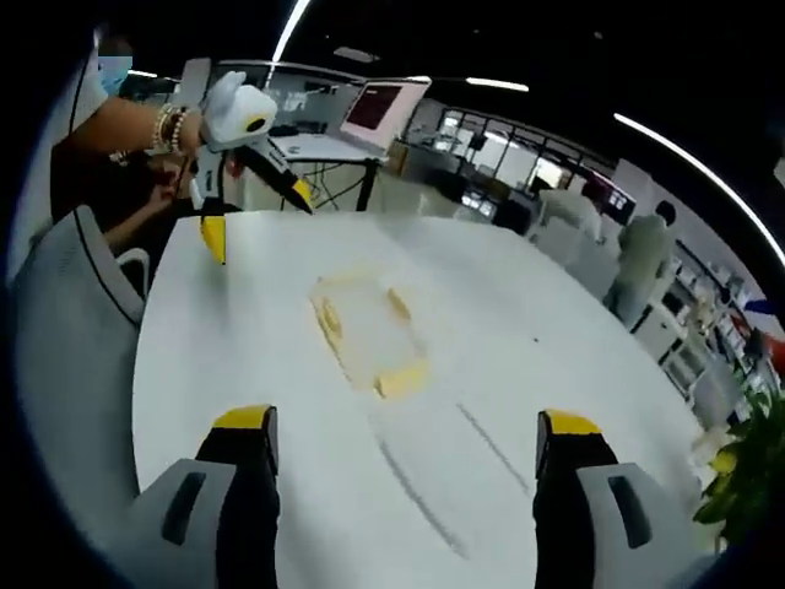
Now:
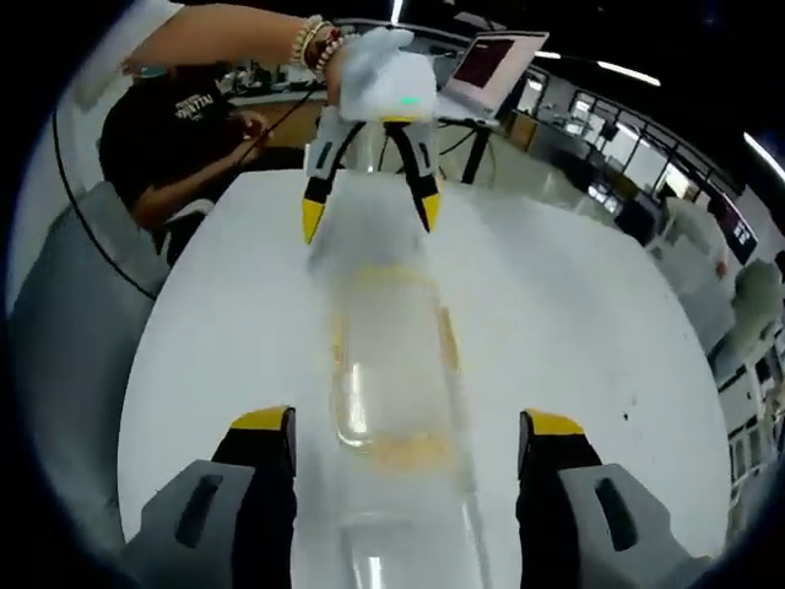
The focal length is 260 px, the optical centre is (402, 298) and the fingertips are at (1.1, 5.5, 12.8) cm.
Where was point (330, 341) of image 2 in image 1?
[318, 316]
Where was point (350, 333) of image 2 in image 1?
[336, 308]
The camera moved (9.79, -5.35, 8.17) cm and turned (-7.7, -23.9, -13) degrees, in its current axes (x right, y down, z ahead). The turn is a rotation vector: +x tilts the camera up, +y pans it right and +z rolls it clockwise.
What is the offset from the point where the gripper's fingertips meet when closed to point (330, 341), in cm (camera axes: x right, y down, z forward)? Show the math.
In image 1: (318, 316)
Lens distortion: small
With the camera's turn undone = (318, 316) rotated by (7.7, 23.9, 13) degrees = (431, 274)
Shift in x = 431 - 330 = 101 px
Pixels from centre = 431 - 402 = 29 px
Depth = (focal length * move right - pixels from centre * move ahead) / shift = (260 * 9.79 - 29 * 8.17) / 101 = (2545.4 - 236.93) / 101 = 2308.47 / 101 = 22.9 cm
Right of the camera ~ -6.5 cm
Down from the camera ~ 3.9 cm
Offset = (right, down, depth) - fingertips = (-6.5, 3.9, 22.9) - (1.1, 5.5, 12.8) = (-7.6, -1.6, 10.1) cm
Would the fingertips close on that exact spot? no
